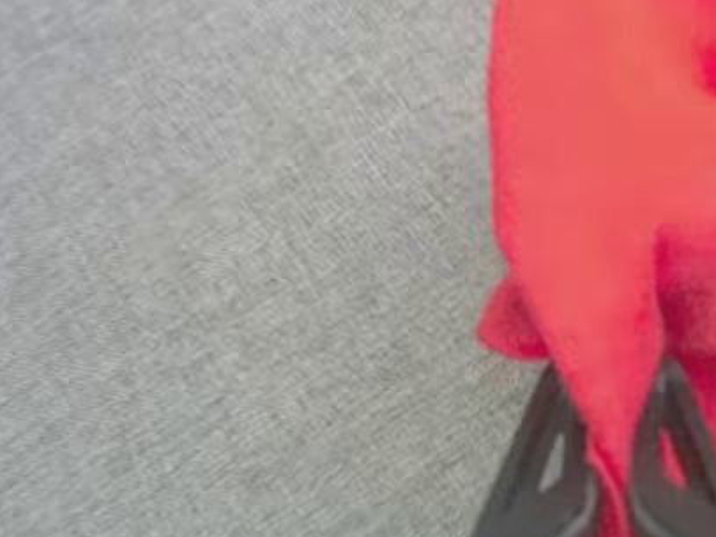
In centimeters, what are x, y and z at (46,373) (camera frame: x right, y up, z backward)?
(-5.4, -1.9, -17.2)

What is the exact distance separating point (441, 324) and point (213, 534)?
0.052m

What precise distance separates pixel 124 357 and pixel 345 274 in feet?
0.139

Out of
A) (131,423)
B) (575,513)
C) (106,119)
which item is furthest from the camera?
(106,119)

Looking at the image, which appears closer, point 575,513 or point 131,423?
point 575,513

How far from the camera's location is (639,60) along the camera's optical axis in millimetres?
102

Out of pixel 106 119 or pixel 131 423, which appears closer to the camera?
pixel 131 423

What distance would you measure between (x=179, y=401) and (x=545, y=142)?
93 mm

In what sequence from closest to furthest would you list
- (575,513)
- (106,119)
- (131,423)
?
1. (575,513)
2. (131,423)
3. (106,119)

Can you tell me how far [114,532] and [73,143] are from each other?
7.7cm

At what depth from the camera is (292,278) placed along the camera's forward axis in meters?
0.165

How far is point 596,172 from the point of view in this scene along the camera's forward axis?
0.094 meters

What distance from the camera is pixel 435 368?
0.498ft

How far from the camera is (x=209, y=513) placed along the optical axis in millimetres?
155

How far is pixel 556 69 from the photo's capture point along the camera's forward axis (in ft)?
0.324

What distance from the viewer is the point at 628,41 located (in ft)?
0.337

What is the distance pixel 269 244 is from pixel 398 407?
1.58 inches

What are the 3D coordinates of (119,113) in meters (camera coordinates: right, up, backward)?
(-0.045, 0.030, -0.188)

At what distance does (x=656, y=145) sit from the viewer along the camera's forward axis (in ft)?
0.317

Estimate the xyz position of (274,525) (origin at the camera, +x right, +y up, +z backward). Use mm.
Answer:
(-14, -44, -151)

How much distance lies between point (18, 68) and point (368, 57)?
0.242 feet

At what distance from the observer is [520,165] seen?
0.093m
